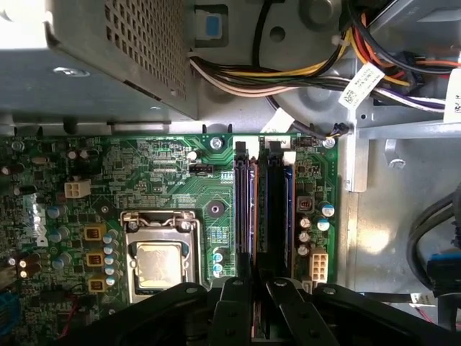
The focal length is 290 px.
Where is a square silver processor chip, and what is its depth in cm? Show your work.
Pixel: (159, 270)
Edges: (137, 265), (181, 265)
Apparent size = 181 - 137 = 44 px
Actual size ≈ 3.0 cm
Distance = focal length × actual size / apparent size = 290 × 3.0 / 44 = 19.8 cm
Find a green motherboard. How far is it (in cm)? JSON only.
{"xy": [81, 197], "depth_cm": 19.1}
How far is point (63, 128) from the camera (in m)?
0.19
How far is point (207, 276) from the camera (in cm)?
19.6
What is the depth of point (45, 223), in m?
0.19
